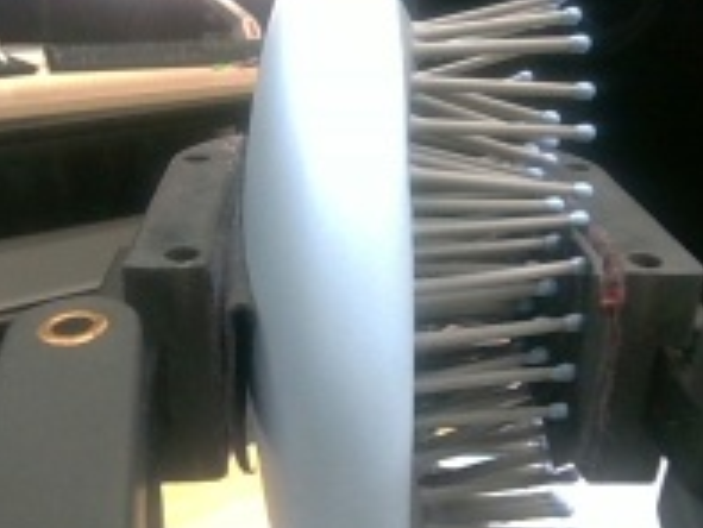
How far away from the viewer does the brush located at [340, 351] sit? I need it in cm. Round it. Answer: 8
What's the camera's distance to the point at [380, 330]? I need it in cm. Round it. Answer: 8
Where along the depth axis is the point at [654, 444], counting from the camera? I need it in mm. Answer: 91
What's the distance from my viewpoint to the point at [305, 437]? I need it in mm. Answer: 81
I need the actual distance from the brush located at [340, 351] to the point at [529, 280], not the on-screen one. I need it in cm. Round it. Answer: 3
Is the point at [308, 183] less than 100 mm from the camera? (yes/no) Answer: yes
